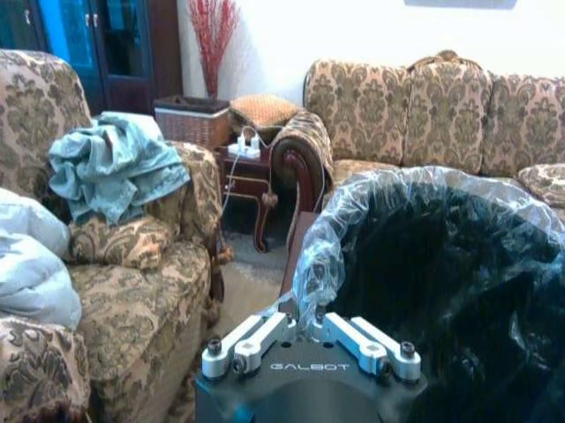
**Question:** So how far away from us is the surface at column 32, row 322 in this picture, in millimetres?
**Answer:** Around 585 mm.

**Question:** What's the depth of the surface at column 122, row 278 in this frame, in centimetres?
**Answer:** It's about 96.7 cm away.

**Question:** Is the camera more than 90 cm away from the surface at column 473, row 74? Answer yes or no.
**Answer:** yes

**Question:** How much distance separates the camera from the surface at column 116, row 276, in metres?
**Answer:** The surface at column 116, row 276 sits about 0.975 m away.

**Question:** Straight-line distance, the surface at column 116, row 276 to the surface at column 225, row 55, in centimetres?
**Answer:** About 188.2 cm apart.

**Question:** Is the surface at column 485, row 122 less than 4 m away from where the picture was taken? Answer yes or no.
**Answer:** yes

